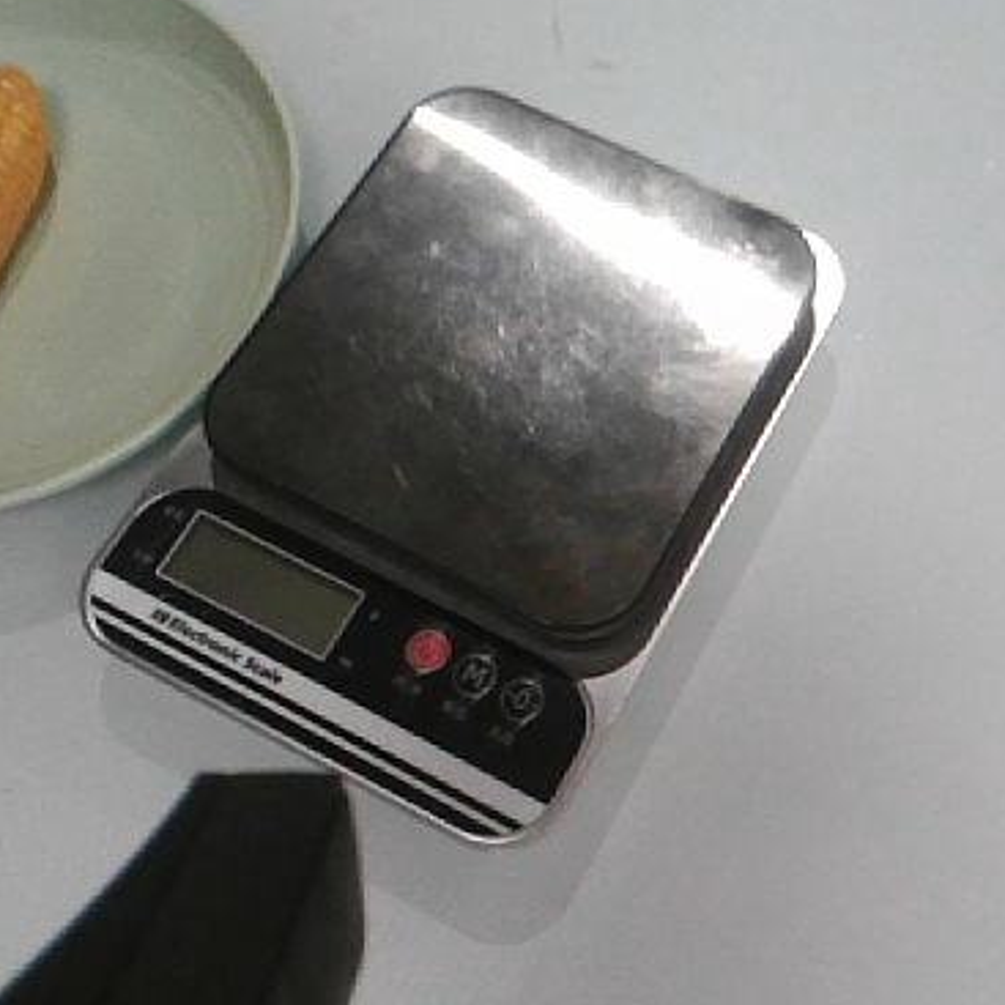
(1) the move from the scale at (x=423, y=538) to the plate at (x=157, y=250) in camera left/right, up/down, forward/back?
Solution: 0.096 m to the left, 0.089 m up, 0.070 m forward.
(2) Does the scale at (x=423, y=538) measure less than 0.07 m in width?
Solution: No.
